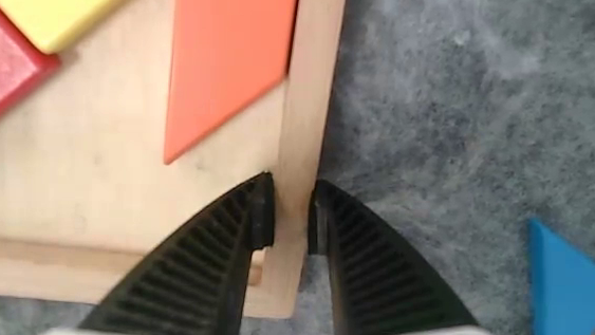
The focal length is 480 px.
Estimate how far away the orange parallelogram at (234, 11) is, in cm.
10.9
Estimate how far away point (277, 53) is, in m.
0.109
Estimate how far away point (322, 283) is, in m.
0.133
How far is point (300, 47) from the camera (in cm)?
10.9
